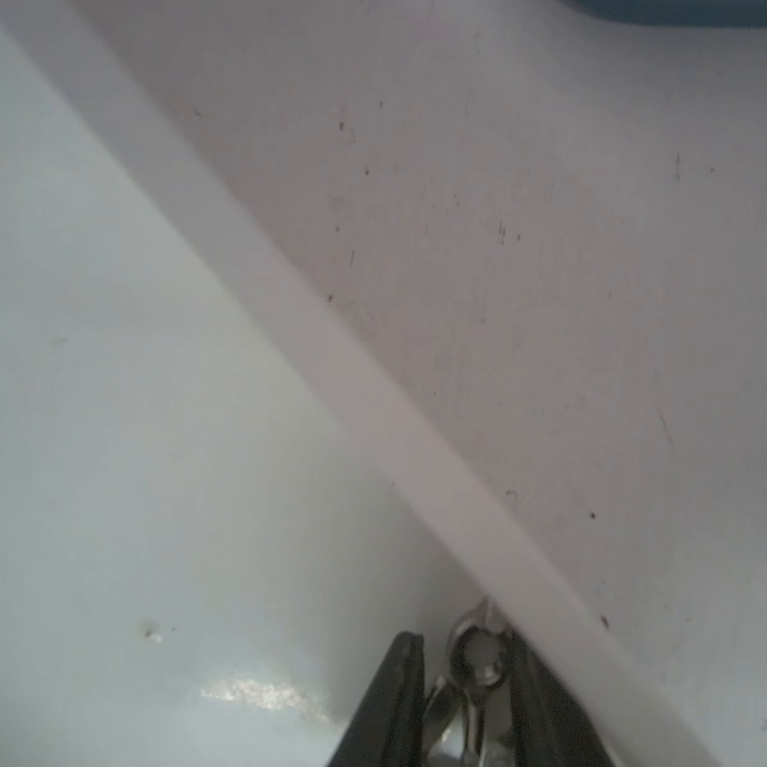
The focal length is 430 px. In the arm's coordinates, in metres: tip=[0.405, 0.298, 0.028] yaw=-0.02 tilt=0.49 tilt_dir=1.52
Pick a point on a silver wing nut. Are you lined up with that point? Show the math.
Silver wing nut: pixel (474, 656)
Going straight down, the gripper lands at: (441, 628)
Gap right in the image ≈ 0.007 m
Gap up in the image ≈ -0.005 m
Image right, in the arm's axes = (cos(yaw), sin(yaw)) = (cos(-0.02), sin(-0.02)) = (1.000, -0.020)
Image up, in the arm's axes = (-sin(yaw), cos(yaw)) = (0.020, 1.000)
Move = gap right × image right + gap up × image up = 0.007 × (1.000, -0.020) + (-0.005) × (0.020, 1.000) = (0.007, -0.005) m
Goal = tip + move = (0.405, 0.298) + (0.007, -0.005) = (0.412, 0.293) m
Length of the move = √(0.007² + (-0.005)²) = 0.009 m
Lined up (within 0.02 m)? 0.009 < 0.02, so yes
